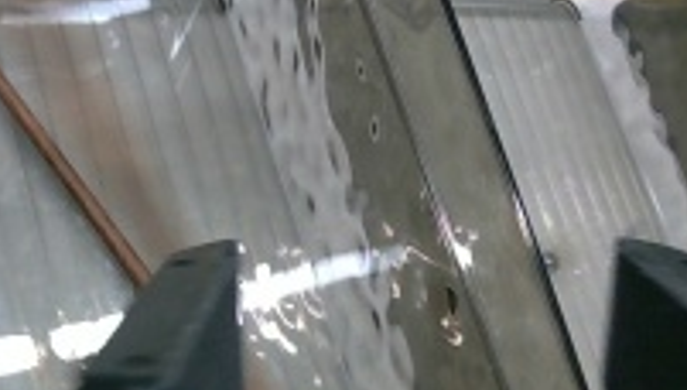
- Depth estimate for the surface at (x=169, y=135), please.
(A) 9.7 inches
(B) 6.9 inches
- (A)
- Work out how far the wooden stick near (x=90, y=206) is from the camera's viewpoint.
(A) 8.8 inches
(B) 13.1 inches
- (A)
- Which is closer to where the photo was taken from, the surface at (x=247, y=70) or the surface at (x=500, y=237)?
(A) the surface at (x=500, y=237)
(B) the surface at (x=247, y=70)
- (A)
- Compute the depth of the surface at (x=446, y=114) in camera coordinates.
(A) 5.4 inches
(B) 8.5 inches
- (B)
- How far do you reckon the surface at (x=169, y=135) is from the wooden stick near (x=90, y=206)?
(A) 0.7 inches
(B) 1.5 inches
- (B)
